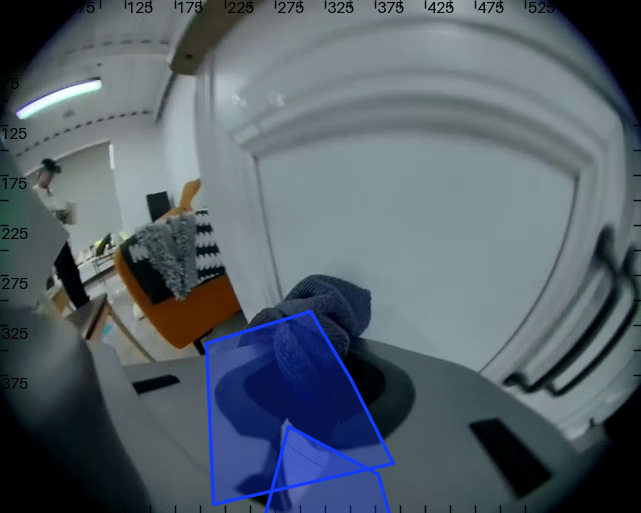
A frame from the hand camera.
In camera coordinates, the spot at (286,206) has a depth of 9.2 cm.
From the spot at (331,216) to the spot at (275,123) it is 6.4 cm.
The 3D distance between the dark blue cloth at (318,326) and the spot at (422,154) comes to 9.4 cm.
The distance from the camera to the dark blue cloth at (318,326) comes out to 7.8 cm.
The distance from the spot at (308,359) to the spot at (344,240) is 6.8 cm.
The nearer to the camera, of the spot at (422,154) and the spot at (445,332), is the spot at (422,154).
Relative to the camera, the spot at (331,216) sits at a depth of 8.0 cm.
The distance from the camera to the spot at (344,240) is 8.2 cm.
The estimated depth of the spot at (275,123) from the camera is 6.8 cm.
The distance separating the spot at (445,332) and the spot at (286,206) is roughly 12.5 cm.
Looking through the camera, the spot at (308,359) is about 7.2 cm away.
